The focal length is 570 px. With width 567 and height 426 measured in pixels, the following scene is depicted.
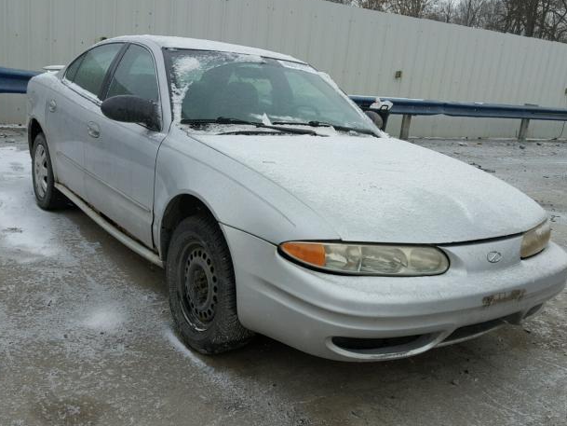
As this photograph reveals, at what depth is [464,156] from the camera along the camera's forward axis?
10.4 m

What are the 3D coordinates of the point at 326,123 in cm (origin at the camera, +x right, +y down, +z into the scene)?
(28, -57, 366)

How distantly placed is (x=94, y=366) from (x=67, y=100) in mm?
2406

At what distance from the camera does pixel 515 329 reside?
3.40 metres

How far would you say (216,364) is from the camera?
8.98 feet

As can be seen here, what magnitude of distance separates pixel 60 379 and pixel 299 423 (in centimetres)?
108

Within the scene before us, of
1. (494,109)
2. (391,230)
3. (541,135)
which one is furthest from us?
(541,135)

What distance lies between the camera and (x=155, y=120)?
3214 millimetres

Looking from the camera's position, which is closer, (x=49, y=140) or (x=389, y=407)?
(x=389, y=407)

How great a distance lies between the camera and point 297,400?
2529mm

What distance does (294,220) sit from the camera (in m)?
2.29

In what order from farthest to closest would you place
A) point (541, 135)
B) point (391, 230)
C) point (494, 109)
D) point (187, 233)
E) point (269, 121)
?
point (541, 135) > point (494, 109) > point (269, 121) > point (187, 233) > point (391, 230)

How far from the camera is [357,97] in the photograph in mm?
10395

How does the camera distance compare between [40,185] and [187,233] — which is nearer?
[187,233]

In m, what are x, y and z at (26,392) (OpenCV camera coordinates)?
(-1.09, 0.76, 2.43)

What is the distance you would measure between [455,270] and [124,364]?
158cm

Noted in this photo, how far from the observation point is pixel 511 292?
246 centimetres

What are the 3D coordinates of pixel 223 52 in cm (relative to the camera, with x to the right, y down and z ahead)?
(-39, -106, 378)

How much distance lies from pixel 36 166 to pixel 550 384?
4.29 metres

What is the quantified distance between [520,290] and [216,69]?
2189 mm

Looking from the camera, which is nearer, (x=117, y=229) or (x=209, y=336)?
(x=209, y=336)

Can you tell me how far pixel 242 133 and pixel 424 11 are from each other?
94.5 feet

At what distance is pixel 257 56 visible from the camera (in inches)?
155
